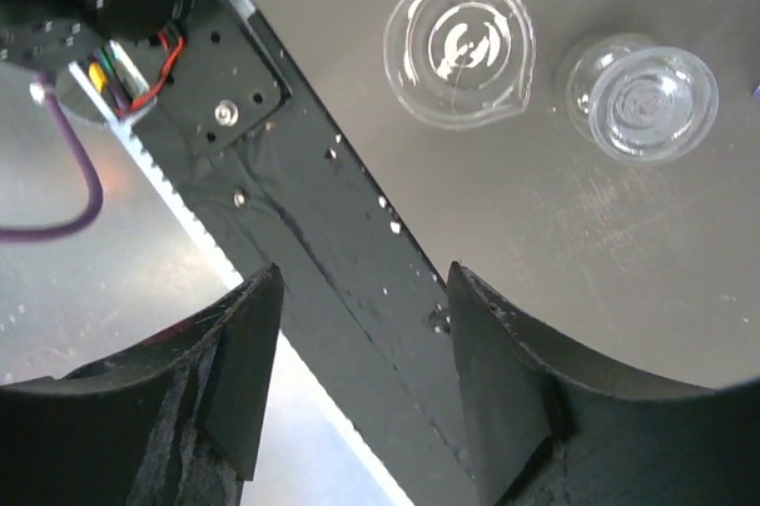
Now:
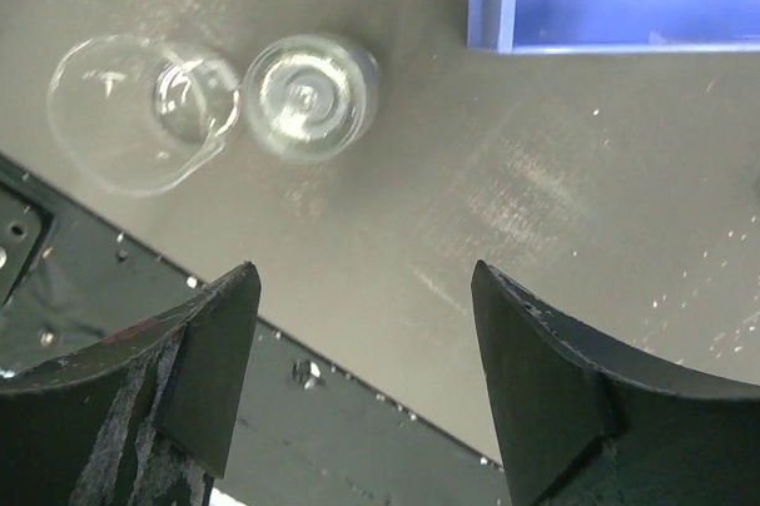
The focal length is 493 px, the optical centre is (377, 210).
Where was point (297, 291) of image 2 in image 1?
[470, 247]
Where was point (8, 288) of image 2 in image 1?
[225, 144]
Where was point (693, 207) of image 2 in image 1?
out of view
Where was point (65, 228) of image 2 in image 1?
[294, 111]
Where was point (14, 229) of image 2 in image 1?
[256, 97]
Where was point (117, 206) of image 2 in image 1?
[348, 110]
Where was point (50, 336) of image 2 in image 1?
[242, 197]
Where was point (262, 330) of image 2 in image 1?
[422, 267]
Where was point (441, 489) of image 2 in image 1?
hidden
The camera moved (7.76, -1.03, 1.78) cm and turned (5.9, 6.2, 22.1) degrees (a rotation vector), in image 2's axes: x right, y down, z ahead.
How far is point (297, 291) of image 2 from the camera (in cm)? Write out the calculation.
Same point in image 1: (470, 247)
Lens distortion: small
Without the rotation = (470, 247) rotated by (-5.9, -6.2, -22.1) degrees = (434, 269)
Parallax in x = 434 - 297 = 137 px
Pixels from centre = 434 - 377 = 57 px
Depth = (focal length * move right - pixels from centre * move ahead) / parallax = (493 * 7.76 - 57 * 1.78) / 137 = (3825.68 - 101.46) / 137 = 3724.22 / 137 = 27.2 cm
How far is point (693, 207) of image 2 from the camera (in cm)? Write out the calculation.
Same point in image 1: out of view, so can't triangulate
Depth by eye: about 24.8 cm
